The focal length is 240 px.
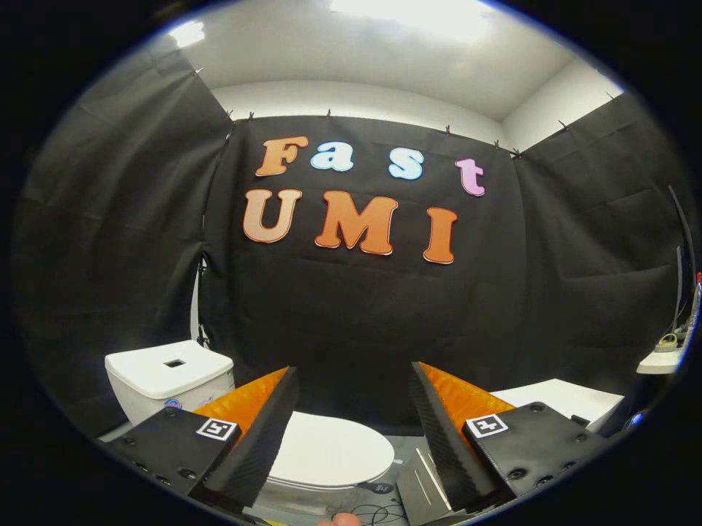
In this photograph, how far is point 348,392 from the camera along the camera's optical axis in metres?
1.149

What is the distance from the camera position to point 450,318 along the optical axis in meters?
1.080

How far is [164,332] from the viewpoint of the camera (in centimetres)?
91.2

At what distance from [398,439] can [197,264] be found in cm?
176.8

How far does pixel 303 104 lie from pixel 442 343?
1989 millimetres

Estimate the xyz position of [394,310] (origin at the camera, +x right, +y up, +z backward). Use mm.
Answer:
(214, -270, -1127)

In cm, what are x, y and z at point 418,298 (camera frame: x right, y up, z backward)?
(33.1, -19.9, -111.0)

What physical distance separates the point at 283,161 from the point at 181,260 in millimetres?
876

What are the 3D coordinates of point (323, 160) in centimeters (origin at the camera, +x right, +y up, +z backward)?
(-15.7, 66.6, -120.8)

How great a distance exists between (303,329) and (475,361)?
3.180 ft

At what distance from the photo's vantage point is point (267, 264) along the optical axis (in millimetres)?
1230

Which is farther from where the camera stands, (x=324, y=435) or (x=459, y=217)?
(x=459, y=217)

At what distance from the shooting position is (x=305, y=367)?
3.928ft

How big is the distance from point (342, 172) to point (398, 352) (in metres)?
1.139

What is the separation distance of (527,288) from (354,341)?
1014 millimetres

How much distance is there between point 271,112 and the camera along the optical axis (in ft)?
4.251

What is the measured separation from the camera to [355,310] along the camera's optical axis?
3.798ft

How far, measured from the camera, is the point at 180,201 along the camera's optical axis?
961 mm

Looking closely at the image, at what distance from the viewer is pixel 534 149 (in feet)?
3.132

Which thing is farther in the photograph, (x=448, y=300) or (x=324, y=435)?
(x=448, y=300)
